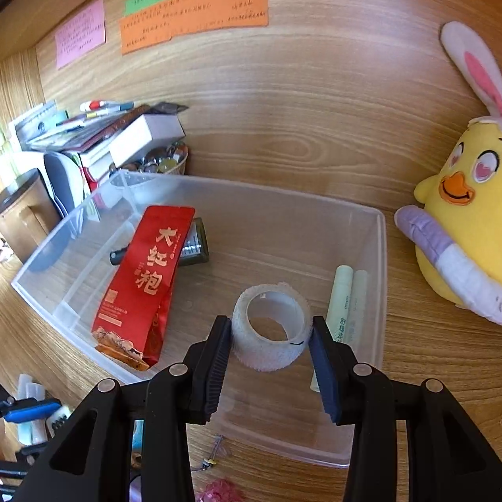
Q1. If I tell someone standing where the camera is to look left of the white ribbed tape roll to find the red packet seen at column 129, row 323, is that correct advice?
A1. Yes

Q2. For someone standing opposite the camera and facing it, is the red packet seen at column 129, row 323 to their left or right of the white ribbed tape roll?
A2. Right

